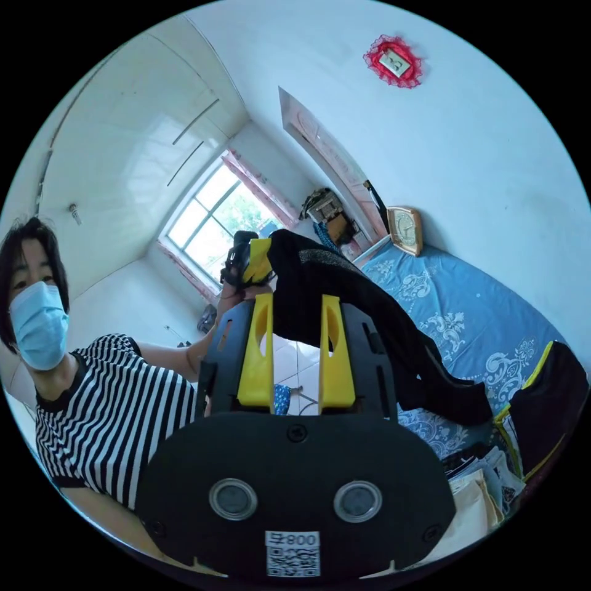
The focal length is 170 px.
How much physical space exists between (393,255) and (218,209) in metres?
3.536

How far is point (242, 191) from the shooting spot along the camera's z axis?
305.9 centimetres

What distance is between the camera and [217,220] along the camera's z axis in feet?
10.964

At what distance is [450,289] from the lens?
0.740 m

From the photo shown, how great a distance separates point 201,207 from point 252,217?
1219mm

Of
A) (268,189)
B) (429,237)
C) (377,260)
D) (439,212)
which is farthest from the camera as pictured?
(268,189)

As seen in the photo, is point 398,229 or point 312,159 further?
point 312,159

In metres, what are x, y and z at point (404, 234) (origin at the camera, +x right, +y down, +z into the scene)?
(0.856, -0.527, 1.169)

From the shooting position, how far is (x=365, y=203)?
1881 mm

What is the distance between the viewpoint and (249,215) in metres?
3.320

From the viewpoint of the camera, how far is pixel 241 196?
310.7cm

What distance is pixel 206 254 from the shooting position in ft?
12.137

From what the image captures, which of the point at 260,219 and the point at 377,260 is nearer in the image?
the point at 377,260

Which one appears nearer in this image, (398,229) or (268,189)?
(398,229)

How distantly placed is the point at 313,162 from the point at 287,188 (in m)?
0.955

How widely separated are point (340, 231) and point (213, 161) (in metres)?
2.940

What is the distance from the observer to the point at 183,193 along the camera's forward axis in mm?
2856

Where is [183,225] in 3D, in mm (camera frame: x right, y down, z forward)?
(-2651, -1750, 3335)

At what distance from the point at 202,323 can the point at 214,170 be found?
351.2cm

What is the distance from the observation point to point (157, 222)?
2.915m

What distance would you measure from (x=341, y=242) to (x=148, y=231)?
4.142 meters

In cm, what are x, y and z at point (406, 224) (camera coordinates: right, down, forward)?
(81.8, -56.6, 106.7)

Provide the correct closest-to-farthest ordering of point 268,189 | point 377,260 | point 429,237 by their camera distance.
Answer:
point 429,237, point 377,260, point 268,189
